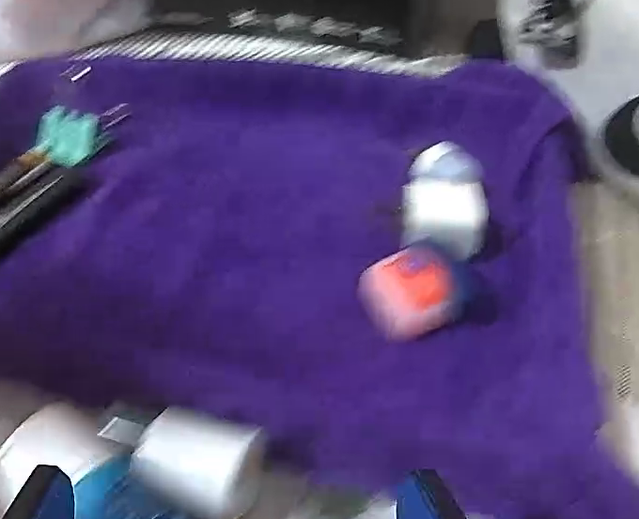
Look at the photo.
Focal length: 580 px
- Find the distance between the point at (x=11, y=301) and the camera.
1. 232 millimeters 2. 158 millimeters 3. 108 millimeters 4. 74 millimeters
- 1
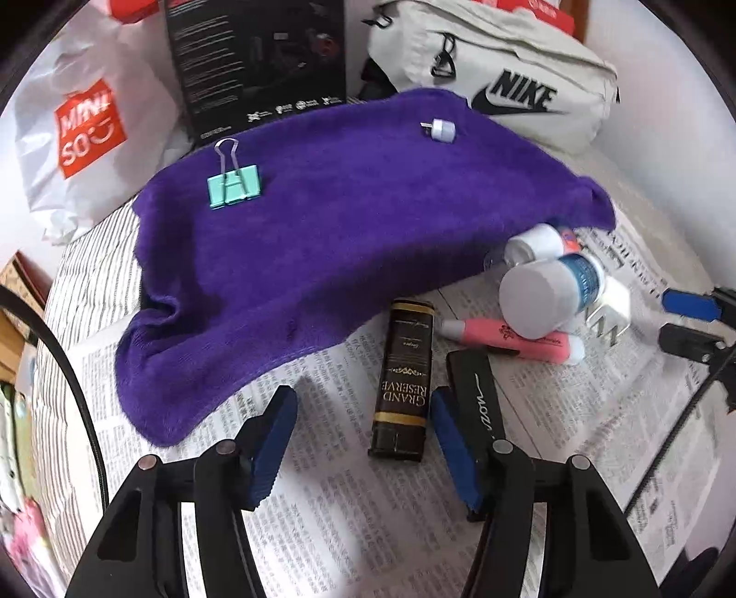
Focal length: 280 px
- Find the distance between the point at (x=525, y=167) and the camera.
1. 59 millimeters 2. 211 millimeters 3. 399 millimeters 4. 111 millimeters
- 2
